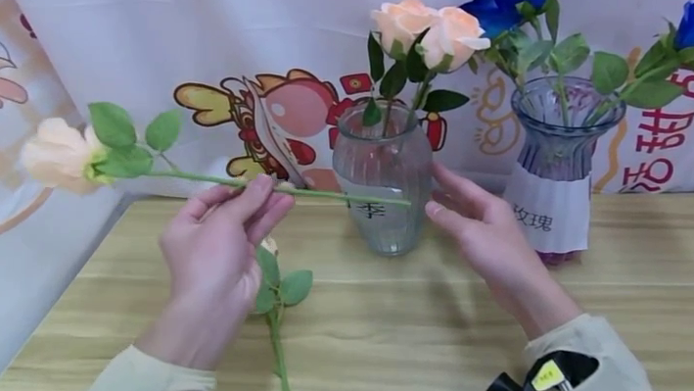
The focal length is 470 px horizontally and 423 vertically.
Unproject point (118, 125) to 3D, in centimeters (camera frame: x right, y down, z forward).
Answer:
(-20.0, -6.9, 44.1)

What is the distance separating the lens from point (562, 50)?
0.42 meters

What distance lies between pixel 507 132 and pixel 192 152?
0.42m

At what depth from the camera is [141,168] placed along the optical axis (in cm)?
44.7

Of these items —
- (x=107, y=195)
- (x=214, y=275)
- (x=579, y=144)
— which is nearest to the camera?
(x=214, y=275)

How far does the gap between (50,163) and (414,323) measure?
373 millimetres

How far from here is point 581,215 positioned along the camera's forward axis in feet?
1.53

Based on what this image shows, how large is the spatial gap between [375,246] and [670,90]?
1.163 ft

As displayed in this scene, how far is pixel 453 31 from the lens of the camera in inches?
13.78

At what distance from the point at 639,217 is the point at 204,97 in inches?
22.70

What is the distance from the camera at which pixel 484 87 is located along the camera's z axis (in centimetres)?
52.8

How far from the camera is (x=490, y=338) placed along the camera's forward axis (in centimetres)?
46.9

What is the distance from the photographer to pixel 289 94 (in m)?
0.57

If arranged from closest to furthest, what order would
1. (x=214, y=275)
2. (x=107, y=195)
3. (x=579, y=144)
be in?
(x=214, y=275) < (x=579, y=144) < (x=107, y=195)

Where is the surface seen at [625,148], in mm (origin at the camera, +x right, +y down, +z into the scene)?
(348, -64, 546)

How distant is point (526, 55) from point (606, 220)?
0.942 feet

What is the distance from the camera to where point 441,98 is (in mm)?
428

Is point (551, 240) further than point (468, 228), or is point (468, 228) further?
point (551, 240)

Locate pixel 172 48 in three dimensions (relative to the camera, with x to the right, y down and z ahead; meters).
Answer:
(-0.201, -0.191, 0.567)

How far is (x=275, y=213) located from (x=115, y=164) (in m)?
0.16

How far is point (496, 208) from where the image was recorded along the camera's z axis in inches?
15.73
